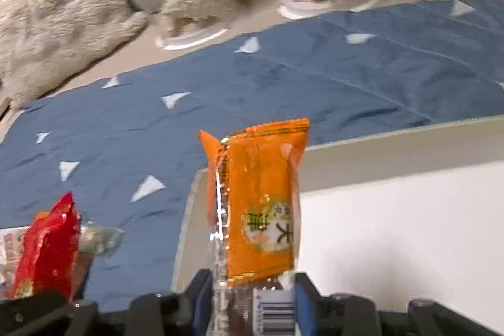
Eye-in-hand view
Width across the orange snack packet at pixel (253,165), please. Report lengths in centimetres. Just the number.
3.3
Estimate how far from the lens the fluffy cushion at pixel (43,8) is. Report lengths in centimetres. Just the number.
61.1
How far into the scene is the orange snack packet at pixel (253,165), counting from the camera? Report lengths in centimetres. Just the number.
13.8
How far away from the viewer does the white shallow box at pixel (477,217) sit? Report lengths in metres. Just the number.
0.271
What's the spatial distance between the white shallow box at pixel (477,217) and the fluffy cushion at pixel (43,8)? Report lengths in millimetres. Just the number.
831
